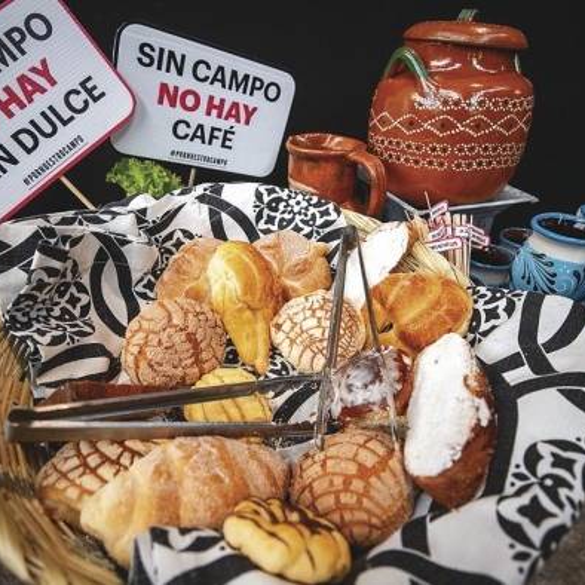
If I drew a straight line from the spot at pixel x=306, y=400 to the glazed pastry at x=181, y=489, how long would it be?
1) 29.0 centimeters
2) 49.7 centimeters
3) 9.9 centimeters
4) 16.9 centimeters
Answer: 4
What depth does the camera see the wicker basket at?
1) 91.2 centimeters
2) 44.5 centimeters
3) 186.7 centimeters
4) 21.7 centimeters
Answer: 2
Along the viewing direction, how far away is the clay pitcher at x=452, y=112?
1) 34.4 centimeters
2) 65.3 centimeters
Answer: 2
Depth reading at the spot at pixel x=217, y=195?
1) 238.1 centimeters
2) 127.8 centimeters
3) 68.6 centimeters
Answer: 3
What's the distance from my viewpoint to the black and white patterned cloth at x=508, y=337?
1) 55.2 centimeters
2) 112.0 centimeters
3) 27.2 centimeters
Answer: 1
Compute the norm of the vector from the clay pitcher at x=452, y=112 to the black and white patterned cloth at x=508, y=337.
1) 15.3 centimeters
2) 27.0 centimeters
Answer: 2
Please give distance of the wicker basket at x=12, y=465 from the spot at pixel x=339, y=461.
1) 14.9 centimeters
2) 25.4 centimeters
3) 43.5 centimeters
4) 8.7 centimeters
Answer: 2
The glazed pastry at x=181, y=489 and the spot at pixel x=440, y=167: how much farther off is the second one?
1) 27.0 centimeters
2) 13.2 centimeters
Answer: 1
